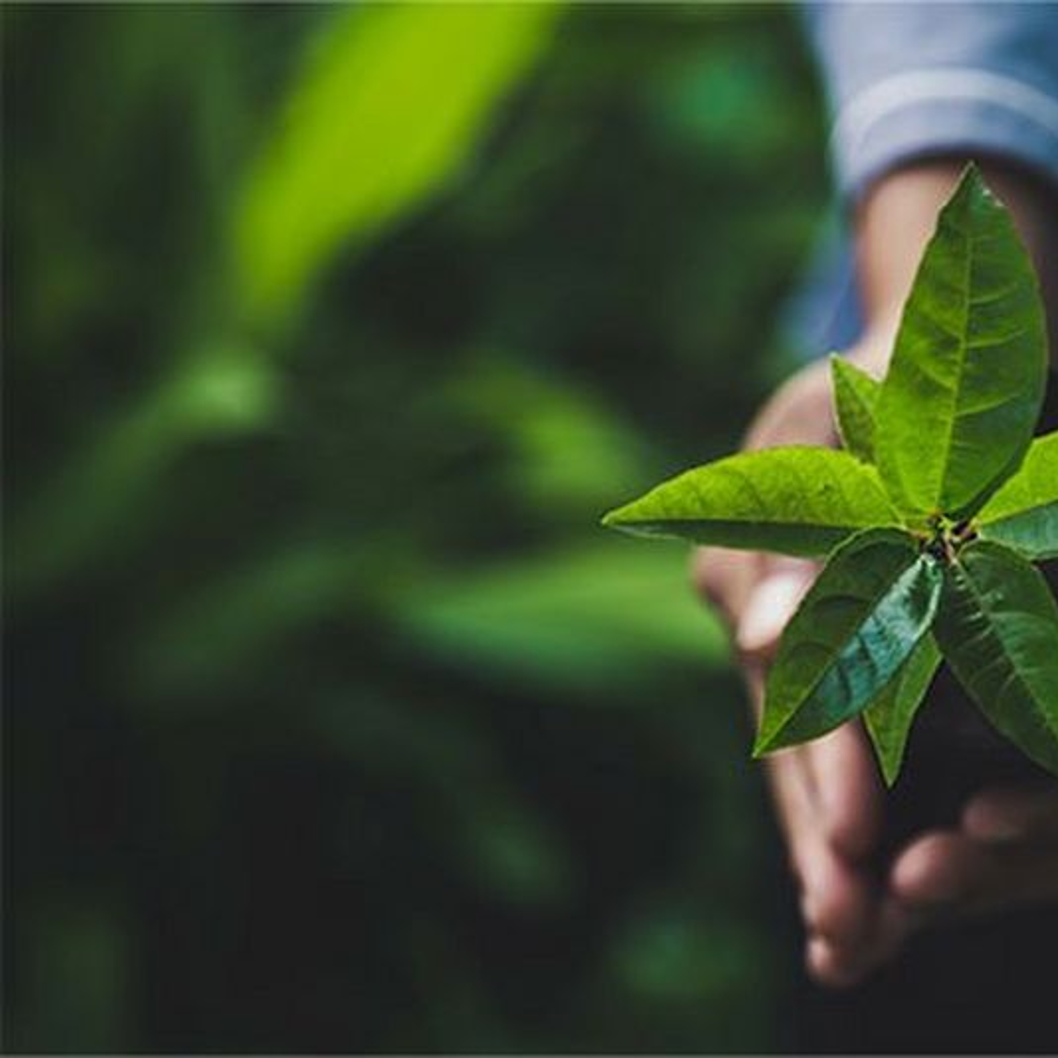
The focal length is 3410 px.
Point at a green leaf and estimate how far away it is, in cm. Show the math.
Position in the image: (963, 361)
Opposite edges: (940, 508), (975, 171)
Apparent size = √((975 - 940)² + (508 - 171)²) = 339 px
Actual size ≈ 6.6 cm
Distance = focal length · actual size / apparent size = 3410 · 6.6 / 339 = 66.4 cm
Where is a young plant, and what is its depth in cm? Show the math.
Position in the image: (938, 516)
Opposite edges: (884, 771), (1009, 218)
Apparent size = √((1009 - 884)² + (771 - 218)²) = 567 px
Actual size ≈ 11.0 cm
Distance = focal length · actual size / apparent size = 3410 · 11.0 / 567 = 66.2 cm
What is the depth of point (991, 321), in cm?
66.5
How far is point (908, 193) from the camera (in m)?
1.051
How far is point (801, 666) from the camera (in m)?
0.660
